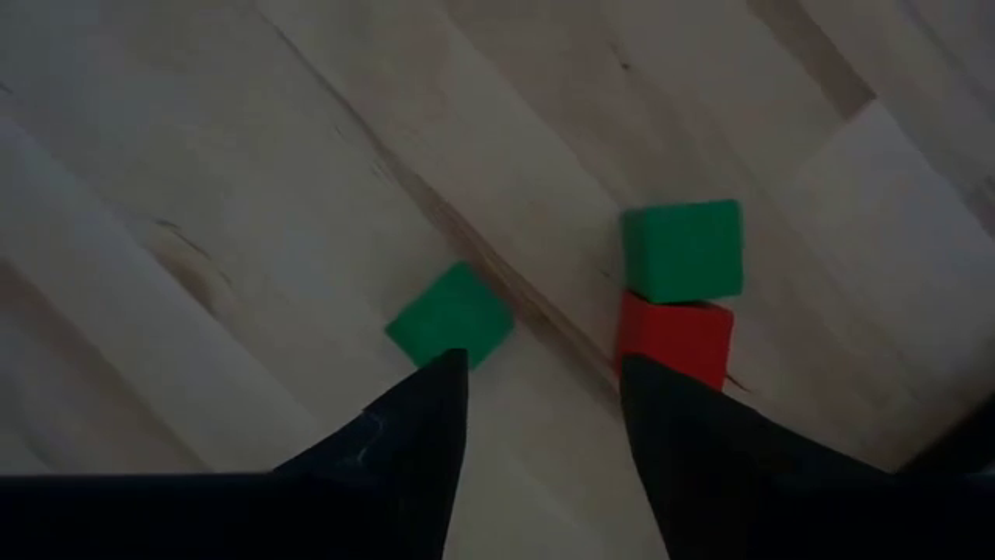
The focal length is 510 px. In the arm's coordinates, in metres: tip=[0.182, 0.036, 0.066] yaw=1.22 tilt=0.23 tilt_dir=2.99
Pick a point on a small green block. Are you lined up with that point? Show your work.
Small green block: at (453, 316)
Where the gripper would land: (540, 302)
Gap right in the picture ≈ -0.030 m
Gap up in the picture ≈ -0.002 m
Picture right, in the arm's axes = (cos(yaw), sin(yaw)) = (cos(1.22), sin(1.22)) = (0.344, 0.939)
Picture up, in the arm's axes = (-sin(yaw), cos(yaw)) = (-0.939, 0.344)
Move = gap right · picture right + gap up · picture up = -0.030 · (0.344, 0.939) + (-0.002) · (-0.939, 0.344) = (-0.008, -0.029) m
Goal = tip + move = (0.182, 0.036) + (-0.008, -0.029) = (0.174, 0.007) m
Length of the move = √((-0.008)² + (-0.029)²) = 0.030 m
Lined up (within 0.02 m)? 0.030 ≥ 0.02, so no
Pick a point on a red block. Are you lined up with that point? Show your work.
Red block: at (672, 341)
Where the gripper would land: (540, 302)
Gap right in the picture ≈ 0.040 m
Gap up in the picture ≈ -0.007 m
Picture right, in the arm's axes = (cos(yaw), sin(yaw)) = (cos(1.22), sin(1.22)) = (0.344, 0.939)
Picture up, in the arm's axes = (-sin(yaw), cos(yaw)) = (-0.939, 0.344)
Move = gap right · picture right + gap up · picture up = 0.040 · (0.344, 0.939) + (-0.007) · (-0.939, 0.344) = (0.020, 0.035) m
Goal = tip + move = (0.182, 0.036) + (0.020, 0.035) = (0.202, 0.071) m
Length of the move = √(0.020² + 0.035²) = 0.040 m
Lined up (within 0.02 m)? 0.040 ≥ 0.02, so no
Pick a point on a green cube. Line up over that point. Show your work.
Green cube: at (683, 251)
Where the gripper would land: (540, 302)
Gap right in the picture ≈ 0.042 m
Gap up in the picture ≈ 0.021 m
Picture right, in the arm's axes = (cos(yaw), sin(yaw)) = (cos(1.22), sin(1.22)) = (0.344, 0.939)
Picture up, in the arm's axes = (-sin(yaw), cos(yaw)) = (-0.939, 0.344)
Move = gap right · picture right + gap up · picture up = 0.042 · (0.344, 0.939) + 0.021 · (-0.939, 0.344) = (-0.005, 0.047) m
Goal = tip + move = (0.182, 0.036) + (-0.005, 0.047) = (0.177, 0.083) m
Length of the move = √((-0.005)² + 0.047²) = 0.047 m
Lined up to begin with (within 0.02 m)? 0.047 ≥ 0.02, so no
